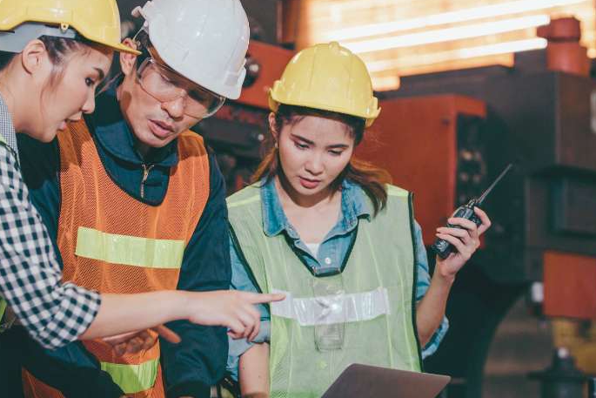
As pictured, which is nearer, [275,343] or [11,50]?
[11,50]

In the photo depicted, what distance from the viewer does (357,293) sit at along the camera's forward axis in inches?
106

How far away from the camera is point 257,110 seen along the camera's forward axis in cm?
396

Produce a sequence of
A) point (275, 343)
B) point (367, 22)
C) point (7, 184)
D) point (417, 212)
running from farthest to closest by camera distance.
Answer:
point (367, 22), point (417, 212), point (275, 343), point (7, 184)

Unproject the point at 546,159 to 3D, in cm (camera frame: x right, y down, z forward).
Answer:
(86, -14, 440)

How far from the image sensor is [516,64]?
4.77 m

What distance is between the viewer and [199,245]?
2.58 m

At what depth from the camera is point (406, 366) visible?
269 centimetres

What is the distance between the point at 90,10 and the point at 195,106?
0.46 meters

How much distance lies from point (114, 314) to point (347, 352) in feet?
2.74

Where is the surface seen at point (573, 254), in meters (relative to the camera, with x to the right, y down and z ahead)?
(1.00, 0.20, 4.59)

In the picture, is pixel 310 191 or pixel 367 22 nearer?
pixel 310 191

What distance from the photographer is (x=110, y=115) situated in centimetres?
254

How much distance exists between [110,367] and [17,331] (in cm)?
19

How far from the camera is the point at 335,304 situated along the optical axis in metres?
2.68

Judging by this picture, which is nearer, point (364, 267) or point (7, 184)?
point (7, 184)

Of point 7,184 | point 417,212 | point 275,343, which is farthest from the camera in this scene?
point 417,212

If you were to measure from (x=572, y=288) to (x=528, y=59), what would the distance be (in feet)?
2.85

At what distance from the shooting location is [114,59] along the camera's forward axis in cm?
357

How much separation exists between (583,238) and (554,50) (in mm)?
693

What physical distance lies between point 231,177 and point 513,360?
2510mm

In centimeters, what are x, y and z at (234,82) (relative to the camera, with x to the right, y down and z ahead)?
(-13, -24, 257)

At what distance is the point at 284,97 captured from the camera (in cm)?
277
